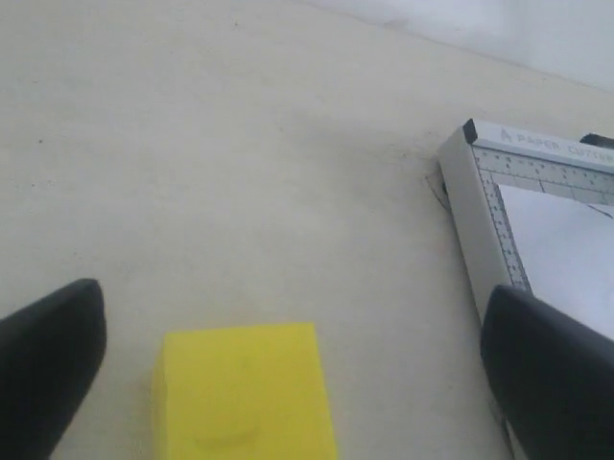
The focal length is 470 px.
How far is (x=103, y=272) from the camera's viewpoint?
24.9 cm

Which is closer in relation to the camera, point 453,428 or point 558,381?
point 558,381

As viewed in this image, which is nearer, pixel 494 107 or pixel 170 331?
pixel 170 331

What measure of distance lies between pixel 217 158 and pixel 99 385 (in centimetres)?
15.0

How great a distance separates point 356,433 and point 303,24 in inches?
12.79

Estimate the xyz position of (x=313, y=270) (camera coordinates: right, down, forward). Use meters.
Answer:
(0.005, 0.037, 0.284)

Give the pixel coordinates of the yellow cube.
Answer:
(244, 394)

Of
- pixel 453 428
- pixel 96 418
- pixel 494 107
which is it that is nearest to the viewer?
pixel 96 418

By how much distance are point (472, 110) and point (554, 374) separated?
351 mm

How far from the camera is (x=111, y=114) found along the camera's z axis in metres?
0.304

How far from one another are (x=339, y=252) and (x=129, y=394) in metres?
0.140

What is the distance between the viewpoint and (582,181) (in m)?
0.336

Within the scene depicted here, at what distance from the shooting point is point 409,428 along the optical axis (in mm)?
249

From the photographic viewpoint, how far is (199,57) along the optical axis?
354 millimetres

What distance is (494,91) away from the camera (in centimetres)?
43.6

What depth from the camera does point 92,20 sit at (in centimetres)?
34.1

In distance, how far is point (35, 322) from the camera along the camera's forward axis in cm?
9.0

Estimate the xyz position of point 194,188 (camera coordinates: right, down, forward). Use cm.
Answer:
(-6.9, -1.3, 29.2)
